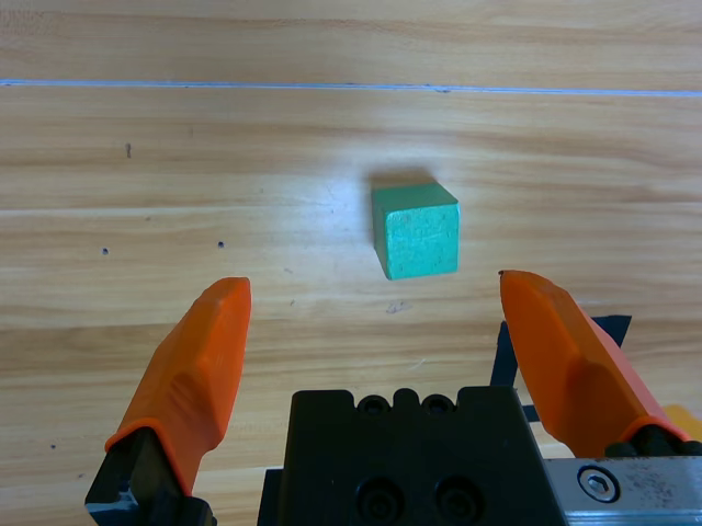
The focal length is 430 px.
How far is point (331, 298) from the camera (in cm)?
28.4
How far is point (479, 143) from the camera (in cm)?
25.0
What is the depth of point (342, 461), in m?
0.07
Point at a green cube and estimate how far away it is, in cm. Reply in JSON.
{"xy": [415, 218], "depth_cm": 22.2}
